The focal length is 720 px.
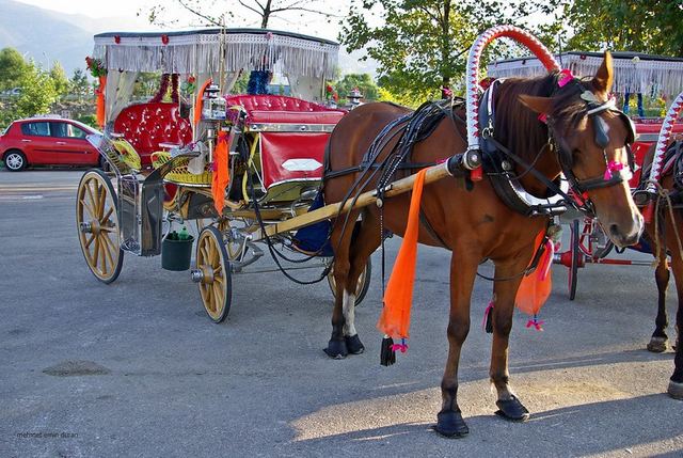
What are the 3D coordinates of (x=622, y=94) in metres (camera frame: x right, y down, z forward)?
(3.68, -1.76, 9.35)

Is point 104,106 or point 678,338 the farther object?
point 104,106

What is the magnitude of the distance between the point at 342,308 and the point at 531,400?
1605mm

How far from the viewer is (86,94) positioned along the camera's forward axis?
4609cm

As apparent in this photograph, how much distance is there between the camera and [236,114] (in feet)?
19.6

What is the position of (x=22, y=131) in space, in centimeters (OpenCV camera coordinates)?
(-899, -274, 2019)

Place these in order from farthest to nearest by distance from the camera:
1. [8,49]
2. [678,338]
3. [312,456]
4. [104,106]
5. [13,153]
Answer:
[8,49] > [13,153] > [104,106] > [678,338] > [312,456]

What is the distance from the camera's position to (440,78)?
14.7 metres

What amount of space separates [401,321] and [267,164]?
2.28 metres

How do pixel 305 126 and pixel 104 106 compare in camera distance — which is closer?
pixel 305 126

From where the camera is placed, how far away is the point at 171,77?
823 cm

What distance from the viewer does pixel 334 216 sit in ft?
17.3

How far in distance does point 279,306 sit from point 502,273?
117 inches

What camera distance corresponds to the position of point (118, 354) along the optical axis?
5371 millimetres

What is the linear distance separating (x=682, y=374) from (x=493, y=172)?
2056mm

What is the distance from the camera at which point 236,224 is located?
11.5 meters

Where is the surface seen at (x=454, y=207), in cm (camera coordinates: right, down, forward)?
(64, -12, 408)

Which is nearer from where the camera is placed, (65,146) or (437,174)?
(437,174)

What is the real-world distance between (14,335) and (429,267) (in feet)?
15.4

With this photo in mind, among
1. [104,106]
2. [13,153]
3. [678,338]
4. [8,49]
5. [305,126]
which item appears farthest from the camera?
[8,49]

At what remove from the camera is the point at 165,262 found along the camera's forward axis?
7.44 metres

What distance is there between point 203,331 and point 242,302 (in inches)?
37.8

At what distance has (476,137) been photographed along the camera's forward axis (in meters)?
3.91
